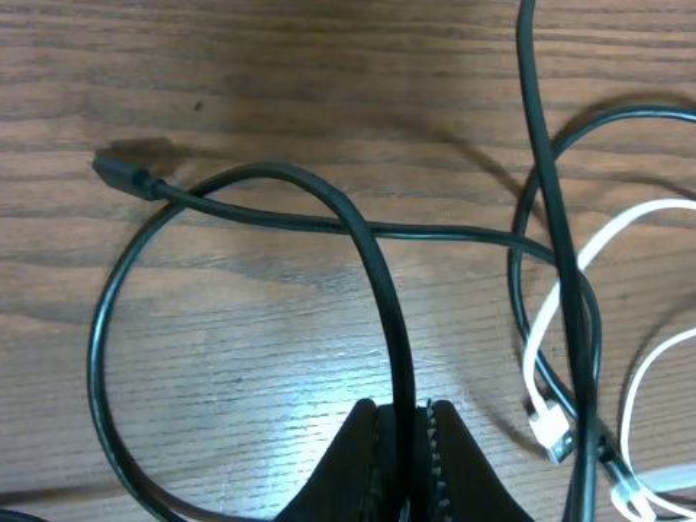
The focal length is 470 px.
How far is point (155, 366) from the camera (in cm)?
16.8
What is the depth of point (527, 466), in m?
0.201
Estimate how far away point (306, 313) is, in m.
0.176
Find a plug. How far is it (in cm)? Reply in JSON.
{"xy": [131, 179], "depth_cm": 15.3}
